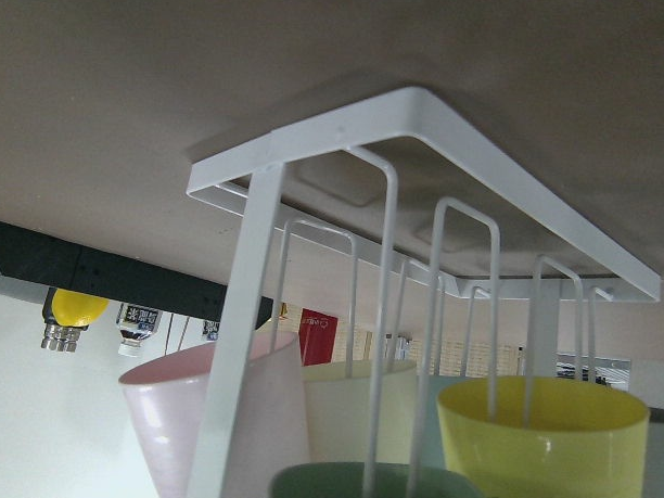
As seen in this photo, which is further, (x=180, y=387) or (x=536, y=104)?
(x=180, y=387)

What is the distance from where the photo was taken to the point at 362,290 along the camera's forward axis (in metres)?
0.50

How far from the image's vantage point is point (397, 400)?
237 mm

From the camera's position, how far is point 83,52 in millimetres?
150

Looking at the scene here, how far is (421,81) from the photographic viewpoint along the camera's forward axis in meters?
0.14

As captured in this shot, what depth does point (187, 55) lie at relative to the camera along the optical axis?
0.468 ft

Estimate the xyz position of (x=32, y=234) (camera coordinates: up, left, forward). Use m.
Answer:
(0.013, 0.284, 0.479)

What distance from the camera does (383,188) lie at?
0.715ft

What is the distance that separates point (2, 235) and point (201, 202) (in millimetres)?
285

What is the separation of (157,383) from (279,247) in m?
0.20

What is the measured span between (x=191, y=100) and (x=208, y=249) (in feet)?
0.86

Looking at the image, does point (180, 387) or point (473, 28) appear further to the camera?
point (180, 387)

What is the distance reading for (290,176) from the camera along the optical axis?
0.736ft

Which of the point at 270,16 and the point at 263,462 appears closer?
the point at 270,16

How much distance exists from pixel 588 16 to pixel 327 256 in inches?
11.03

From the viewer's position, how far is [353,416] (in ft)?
0.75

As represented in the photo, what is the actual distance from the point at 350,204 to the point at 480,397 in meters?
0.11

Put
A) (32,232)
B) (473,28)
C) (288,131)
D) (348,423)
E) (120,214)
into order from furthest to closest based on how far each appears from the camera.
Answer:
(32,232), (120,214), (348,423), (288,131), (473,28)

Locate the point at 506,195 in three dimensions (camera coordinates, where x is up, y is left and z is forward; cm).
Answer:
(1.7, -5.7, 16.4)

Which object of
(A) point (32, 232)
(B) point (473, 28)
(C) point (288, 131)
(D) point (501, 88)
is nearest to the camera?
(B) point (473, 28)

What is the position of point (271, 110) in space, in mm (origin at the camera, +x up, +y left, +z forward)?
(46, 20, 166)

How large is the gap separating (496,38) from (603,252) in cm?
14.5

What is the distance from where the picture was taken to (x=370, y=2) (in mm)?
110
